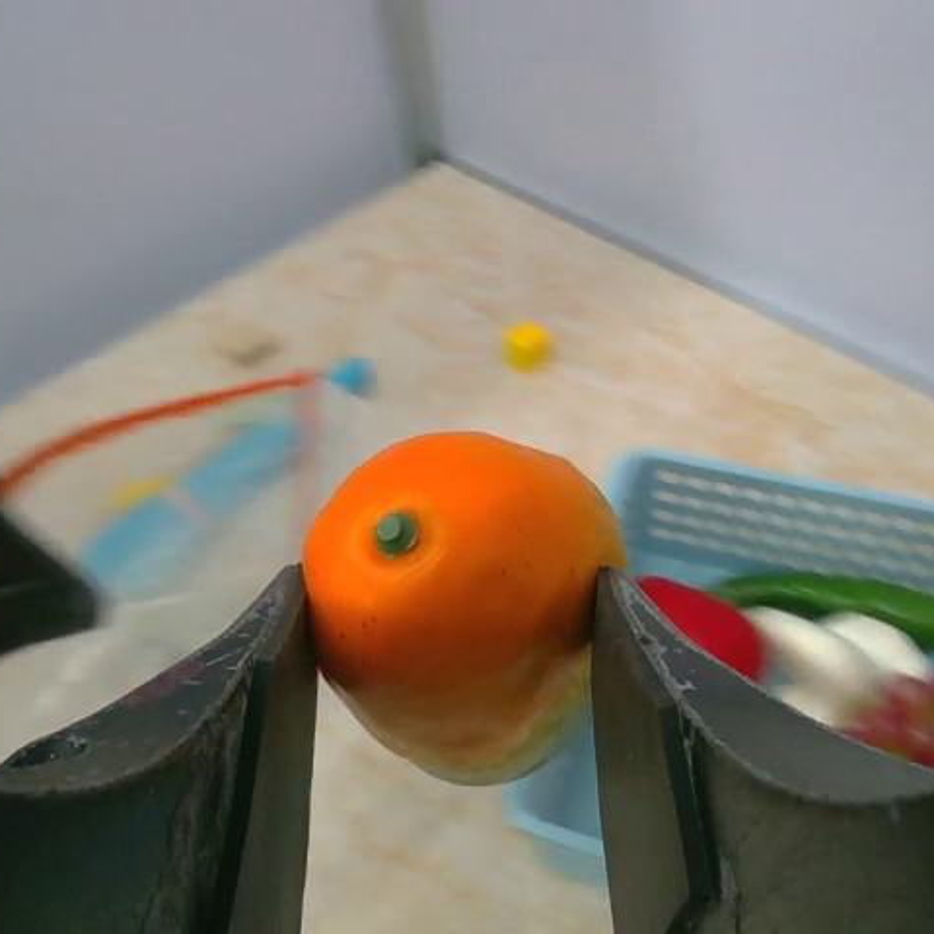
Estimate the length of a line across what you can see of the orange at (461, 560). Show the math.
Real size ≈ 5.4 cm
Endpoints: (408, 758), (495, 437)
Apparent size = sqrt((495 - 408)^2 + (758 - 437)^2) = 333 px
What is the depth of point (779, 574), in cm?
45.6
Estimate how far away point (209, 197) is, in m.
0.751
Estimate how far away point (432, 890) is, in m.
0.394
